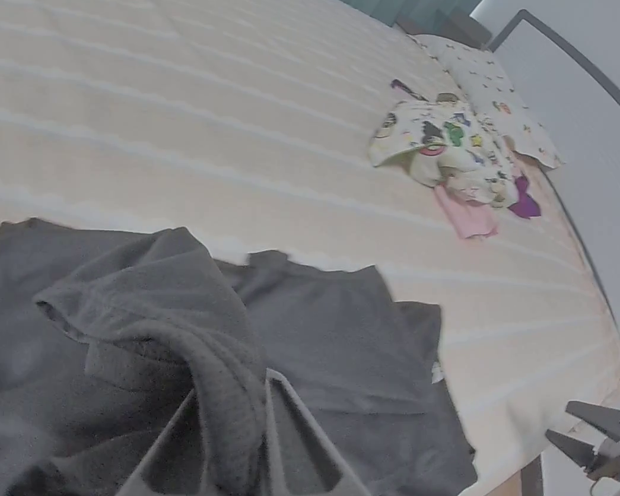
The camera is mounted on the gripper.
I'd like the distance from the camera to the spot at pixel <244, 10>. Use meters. 0.502m
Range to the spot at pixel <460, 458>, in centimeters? 23.0cm
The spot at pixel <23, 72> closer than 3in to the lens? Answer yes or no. no
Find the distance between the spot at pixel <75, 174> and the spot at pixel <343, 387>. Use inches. 9.9in
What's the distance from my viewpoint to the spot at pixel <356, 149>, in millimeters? 419mm
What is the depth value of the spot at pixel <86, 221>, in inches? 7.1in
